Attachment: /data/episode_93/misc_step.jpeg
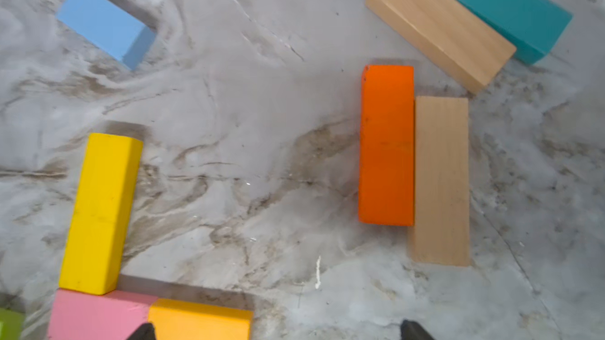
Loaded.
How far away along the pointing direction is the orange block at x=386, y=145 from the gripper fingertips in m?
0.103 m.

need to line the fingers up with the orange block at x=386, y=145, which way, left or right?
Right.

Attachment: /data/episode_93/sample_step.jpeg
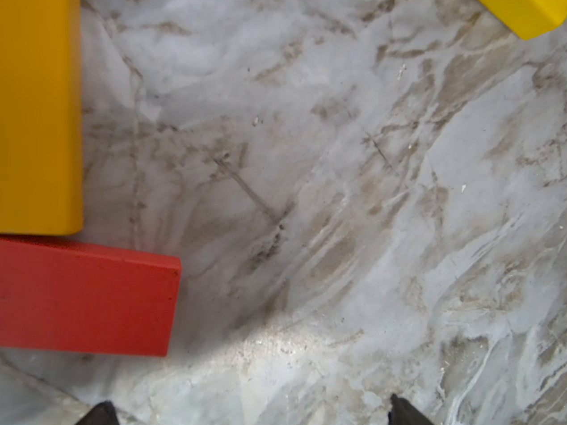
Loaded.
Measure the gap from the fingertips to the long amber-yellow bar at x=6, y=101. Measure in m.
0.109 m.

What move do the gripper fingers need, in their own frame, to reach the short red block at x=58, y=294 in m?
0.058 m left, 0.035 m up and 0.012 m forward.

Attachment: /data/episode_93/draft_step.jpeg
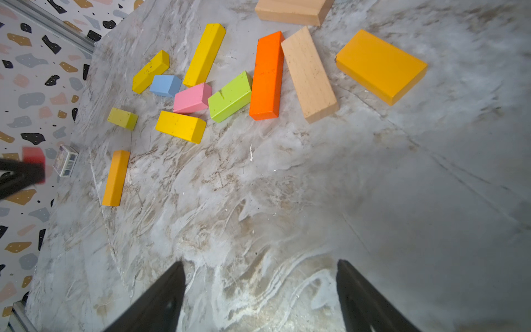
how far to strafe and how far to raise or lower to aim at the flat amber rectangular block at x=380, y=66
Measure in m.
0.090 m right and 0.087 m up.

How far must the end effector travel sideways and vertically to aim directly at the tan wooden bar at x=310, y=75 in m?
0.043 m right and 0.080 m up.

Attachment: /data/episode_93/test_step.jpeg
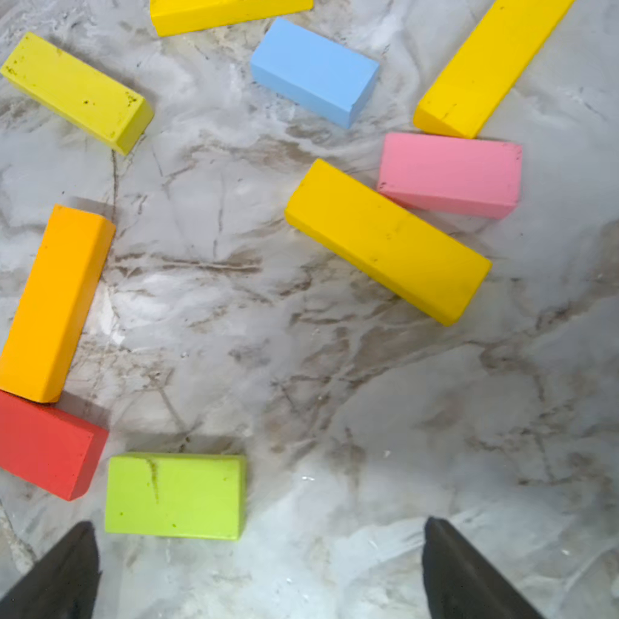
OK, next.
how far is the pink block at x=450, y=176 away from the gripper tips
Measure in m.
0.161 m.

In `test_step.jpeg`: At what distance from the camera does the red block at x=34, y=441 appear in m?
0.189 m.

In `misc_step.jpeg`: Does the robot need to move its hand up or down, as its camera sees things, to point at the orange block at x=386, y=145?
Up.

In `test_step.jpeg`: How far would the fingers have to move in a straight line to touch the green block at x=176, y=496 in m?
0.092 m.

